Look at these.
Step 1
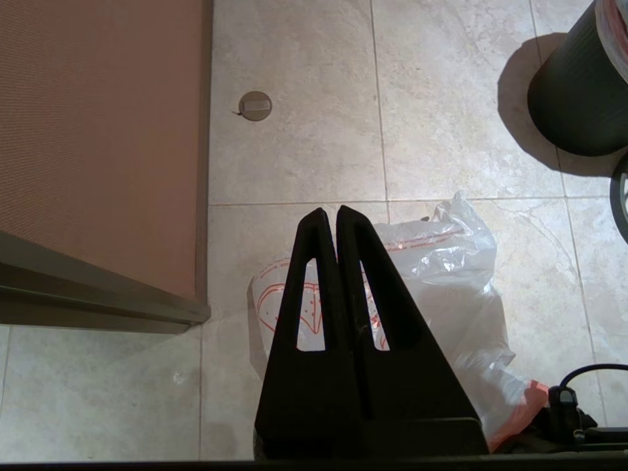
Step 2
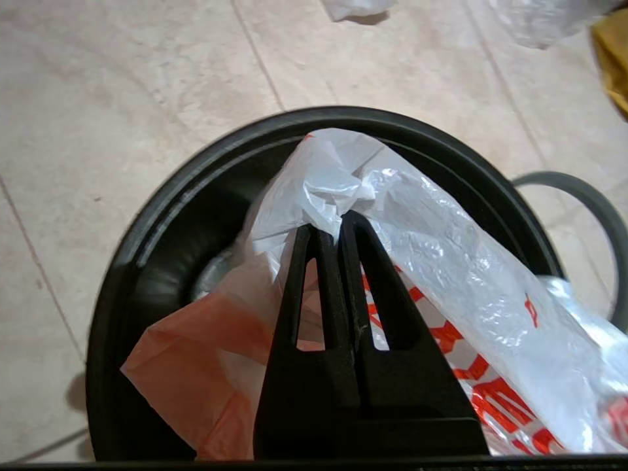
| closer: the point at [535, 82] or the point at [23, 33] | the point at [23, 33] |
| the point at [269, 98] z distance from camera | 18.9 in |
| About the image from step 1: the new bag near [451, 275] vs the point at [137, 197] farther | the new bag near [451, 275] |
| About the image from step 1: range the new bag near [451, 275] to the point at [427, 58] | 16.9 in |
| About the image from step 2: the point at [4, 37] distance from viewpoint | 17.0 in |
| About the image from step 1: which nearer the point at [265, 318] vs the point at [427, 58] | the point at [265, 318] |
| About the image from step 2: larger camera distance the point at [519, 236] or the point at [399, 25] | the point at [399, 25] |
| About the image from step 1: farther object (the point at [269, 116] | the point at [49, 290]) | the point at [269, 116] |
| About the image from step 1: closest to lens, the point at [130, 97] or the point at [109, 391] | the point at [130, 97] |
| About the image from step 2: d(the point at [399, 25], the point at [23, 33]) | 16.9 in |
